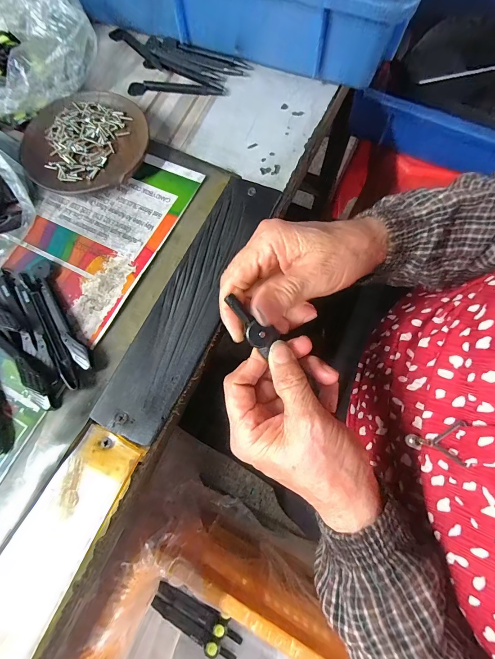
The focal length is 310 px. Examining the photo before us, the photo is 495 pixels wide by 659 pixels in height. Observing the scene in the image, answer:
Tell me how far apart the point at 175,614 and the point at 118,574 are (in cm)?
17.7

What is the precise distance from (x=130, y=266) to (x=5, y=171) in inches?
5.36

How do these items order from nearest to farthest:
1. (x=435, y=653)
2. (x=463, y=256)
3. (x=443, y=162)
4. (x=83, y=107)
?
(x=435, y=653), (x=463, y=256), (x=83, y=107), (x=443, y=162)

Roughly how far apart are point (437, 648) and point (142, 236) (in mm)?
342

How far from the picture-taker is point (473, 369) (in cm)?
20.0

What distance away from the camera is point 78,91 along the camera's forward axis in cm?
30.4

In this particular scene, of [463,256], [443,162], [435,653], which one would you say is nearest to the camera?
[435,653]

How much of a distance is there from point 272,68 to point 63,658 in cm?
62.4

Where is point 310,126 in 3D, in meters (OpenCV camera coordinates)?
(0.062, -0.199, 0.301)

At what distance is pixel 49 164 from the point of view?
0.925 feet

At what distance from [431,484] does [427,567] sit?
5.1cm

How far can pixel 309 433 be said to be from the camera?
181mm

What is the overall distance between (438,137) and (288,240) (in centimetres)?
35.6

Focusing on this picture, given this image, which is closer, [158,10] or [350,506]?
[350,506]

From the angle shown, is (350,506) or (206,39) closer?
(350,506)

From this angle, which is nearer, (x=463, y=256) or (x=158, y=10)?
(x=463, y=256)

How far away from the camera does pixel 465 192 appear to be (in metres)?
0.223

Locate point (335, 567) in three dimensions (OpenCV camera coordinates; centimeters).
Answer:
(5.6, 15.2, 19.6)

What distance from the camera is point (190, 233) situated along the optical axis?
264 millimetres

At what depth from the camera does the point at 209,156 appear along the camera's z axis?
11.54 inches

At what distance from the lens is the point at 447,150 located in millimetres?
410

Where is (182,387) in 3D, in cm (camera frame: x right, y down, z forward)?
(-4.6, 4.1, 21.7)

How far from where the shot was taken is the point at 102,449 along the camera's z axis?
0.212 meters
